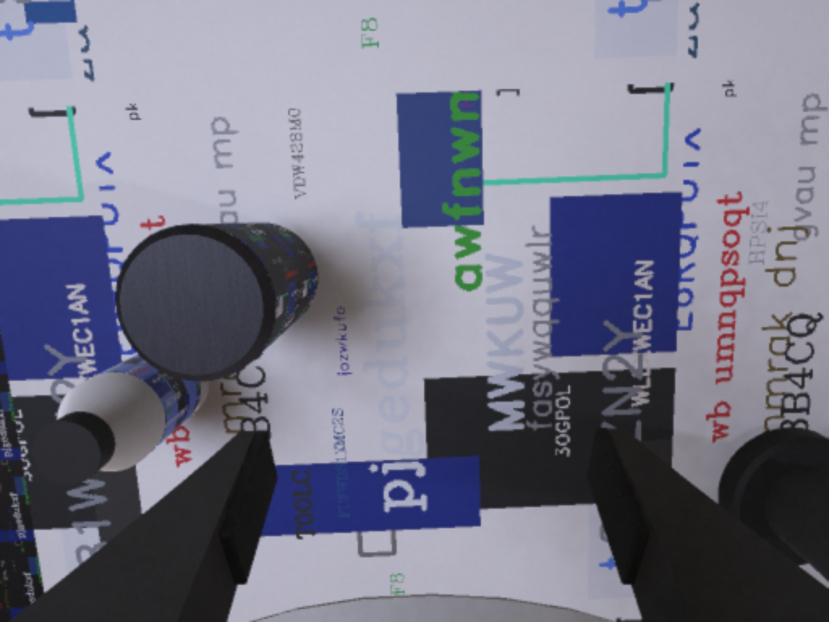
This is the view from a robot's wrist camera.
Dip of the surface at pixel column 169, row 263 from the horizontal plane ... 0 deg
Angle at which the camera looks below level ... 81 deg
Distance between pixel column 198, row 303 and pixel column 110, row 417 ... 9 centimeters
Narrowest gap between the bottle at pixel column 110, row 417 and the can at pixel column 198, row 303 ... 4 centimeters
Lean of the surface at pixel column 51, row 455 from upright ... 90 deg
